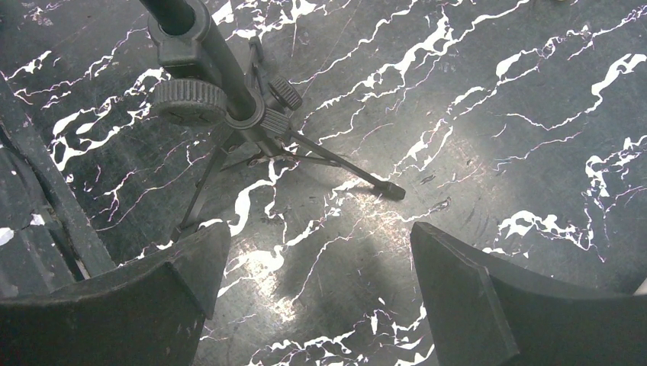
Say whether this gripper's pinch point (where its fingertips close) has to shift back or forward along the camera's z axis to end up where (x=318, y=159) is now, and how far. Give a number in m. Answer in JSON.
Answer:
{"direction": "forward", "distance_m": 0.085}

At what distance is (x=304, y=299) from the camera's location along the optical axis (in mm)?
239

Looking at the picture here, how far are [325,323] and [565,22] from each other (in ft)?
0.995

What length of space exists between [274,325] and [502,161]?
0.208m

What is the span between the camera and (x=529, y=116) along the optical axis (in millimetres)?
253

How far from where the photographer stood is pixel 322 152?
0.636 ft

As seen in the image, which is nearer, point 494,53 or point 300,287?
point 300,287

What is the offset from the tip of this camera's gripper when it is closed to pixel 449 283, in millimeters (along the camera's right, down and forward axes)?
(41, 11, -46)

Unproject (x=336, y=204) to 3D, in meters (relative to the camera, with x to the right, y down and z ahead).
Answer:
(0.009, 0.014, 0.249)

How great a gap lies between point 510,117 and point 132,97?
1.000 ft

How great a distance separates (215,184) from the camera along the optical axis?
256 mm

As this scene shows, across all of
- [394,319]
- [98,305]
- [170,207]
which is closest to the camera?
[98,305]

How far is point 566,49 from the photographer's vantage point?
26.1 centimetres

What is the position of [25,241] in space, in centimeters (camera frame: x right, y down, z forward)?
(-23.7, 4.4, 26.0)

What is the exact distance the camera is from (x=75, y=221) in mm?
261

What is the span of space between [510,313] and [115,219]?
0.275 metres

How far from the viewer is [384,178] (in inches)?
9.88

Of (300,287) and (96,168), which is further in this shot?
(96,168)

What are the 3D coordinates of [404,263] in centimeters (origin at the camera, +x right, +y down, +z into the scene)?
(5.8, 5.6, 23.9)

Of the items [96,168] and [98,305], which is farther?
[96,168]

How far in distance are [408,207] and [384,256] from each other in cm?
4.1

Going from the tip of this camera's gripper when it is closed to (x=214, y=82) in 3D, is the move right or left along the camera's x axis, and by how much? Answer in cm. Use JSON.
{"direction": "left", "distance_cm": 3.5}

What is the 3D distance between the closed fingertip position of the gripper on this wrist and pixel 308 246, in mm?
99

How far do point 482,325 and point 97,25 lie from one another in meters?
0.359

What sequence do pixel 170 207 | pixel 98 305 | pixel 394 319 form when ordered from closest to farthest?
pixel 98 305 < pixel 394 319 < pixel 170 207

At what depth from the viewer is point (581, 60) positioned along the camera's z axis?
259mm

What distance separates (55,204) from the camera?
0.266 metres
